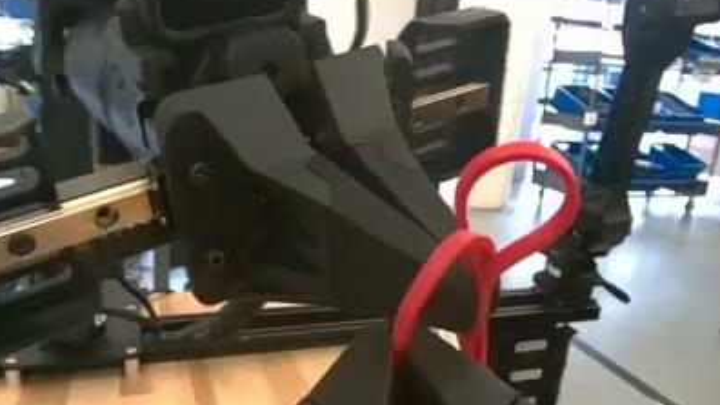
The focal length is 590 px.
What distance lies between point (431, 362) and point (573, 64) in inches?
183.89

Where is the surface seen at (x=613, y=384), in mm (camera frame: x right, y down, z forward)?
(1002, 720, 2301)

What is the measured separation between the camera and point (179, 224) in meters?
0.15

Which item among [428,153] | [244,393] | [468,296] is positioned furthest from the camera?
[244,393]

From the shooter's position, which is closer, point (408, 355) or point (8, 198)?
point (408, 355)

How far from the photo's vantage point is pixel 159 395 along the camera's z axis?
0.54 meters

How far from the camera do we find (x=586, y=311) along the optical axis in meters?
0.78

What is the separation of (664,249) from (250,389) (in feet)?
13.92

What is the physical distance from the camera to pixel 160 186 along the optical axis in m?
0.15

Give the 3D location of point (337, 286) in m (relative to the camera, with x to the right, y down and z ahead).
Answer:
(-0.006, 0.020, 0.140)

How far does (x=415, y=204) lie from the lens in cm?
13.6

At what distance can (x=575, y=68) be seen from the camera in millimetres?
4384

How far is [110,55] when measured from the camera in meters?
0.20

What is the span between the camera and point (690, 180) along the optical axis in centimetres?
486.7

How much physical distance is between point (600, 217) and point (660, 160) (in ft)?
15.49

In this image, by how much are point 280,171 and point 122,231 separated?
5.0 cm

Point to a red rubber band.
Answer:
[508,187]

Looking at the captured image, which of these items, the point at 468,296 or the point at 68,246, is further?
the point at 68,246
